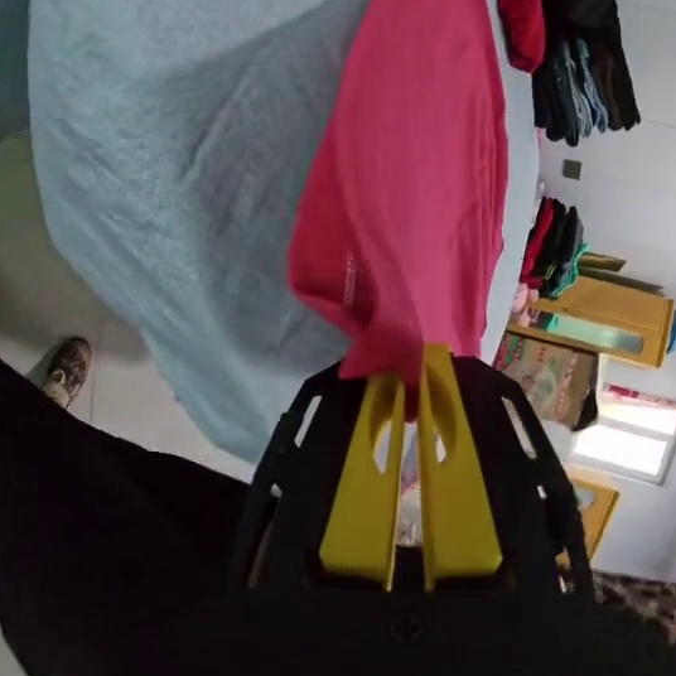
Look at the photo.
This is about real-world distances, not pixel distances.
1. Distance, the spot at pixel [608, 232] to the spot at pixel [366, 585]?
245.4 cm
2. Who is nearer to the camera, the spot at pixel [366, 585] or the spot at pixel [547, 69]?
the spot at pixel [366, 585]
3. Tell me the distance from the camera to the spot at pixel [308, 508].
7.1 cm
